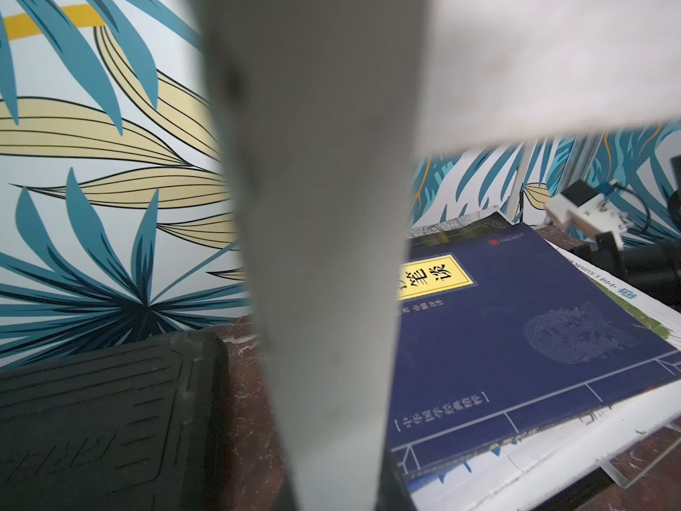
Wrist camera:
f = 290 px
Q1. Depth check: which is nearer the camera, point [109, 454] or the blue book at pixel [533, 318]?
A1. The blue book at pixel [533, 318].

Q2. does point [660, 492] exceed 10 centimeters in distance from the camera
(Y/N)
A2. Y.

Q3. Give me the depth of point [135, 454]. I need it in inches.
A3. 9.8 inches.

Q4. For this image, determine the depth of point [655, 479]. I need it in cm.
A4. 29.4 centimeters.

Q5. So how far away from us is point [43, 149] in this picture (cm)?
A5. 30.5 centimeters.

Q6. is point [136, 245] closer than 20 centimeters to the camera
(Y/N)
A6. N.

